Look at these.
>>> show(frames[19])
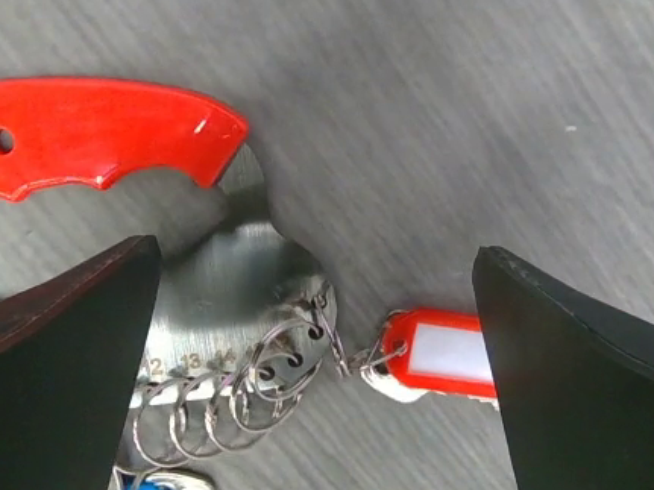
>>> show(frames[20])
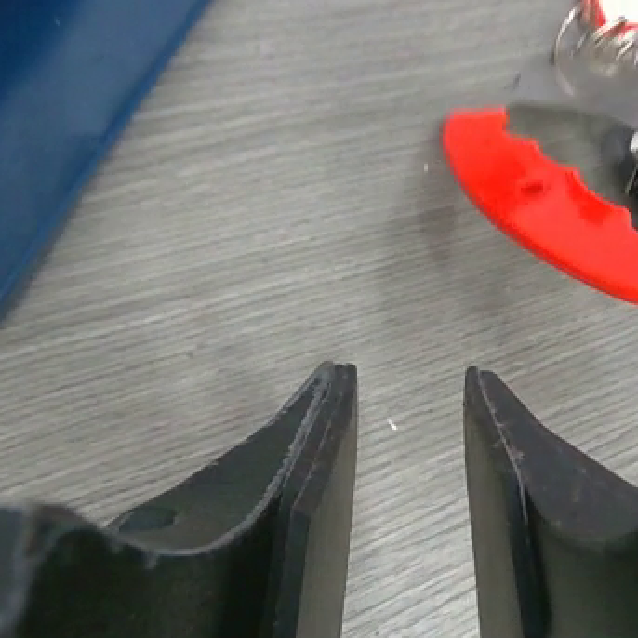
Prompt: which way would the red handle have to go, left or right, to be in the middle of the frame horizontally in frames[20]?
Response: left

